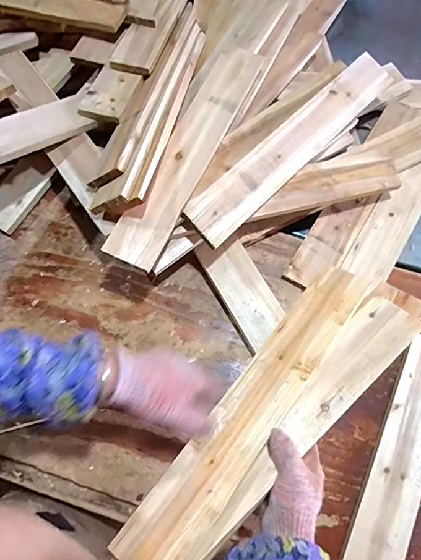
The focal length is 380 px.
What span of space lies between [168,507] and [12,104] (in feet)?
2.214

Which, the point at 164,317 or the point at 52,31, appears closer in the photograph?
the point at 164,317

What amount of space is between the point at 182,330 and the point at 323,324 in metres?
0.232

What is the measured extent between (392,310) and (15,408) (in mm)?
505

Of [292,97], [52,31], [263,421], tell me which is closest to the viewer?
[263,421]

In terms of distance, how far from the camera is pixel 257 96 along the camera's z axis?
71.4 cm

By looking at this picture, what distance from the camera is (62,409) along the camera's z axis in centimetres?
39.4

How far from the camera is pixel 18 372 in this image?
37.6 centimetres

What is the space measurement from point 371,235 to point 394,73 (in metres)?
0.369

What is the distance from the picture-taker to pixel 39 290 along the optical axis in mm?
654

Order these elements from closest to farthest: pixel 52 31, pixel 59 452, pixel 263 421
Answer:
pixel 263 421
pixel 59 452
pixel 52 31

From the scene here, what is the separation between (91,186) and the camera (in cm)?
59.4

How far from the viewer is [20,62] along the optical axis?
0.688 m

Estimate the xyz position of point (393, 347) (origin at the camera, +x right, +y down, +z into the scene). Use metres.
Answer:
(0.253, 0.094, 0.518)

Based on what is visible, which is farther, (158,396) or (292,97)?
(292,97)

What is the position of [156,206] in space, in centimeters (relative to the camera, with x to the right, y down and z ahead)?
(-8.4, -11.6, 58.6)

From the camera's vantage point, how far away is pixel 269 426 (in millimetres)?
469

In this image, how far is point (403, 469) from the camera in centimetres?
55.9

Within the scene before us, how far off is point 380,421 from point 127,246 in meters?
0.483

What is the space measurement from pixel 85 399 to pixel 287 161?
1.590 ft

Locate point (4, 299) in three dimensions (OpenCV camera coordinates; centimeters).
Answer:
(-35.3, 3.3, 64.3)

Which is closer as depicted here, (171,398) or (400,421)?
(171,398)

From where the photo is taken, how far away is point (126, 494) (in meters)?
0.553
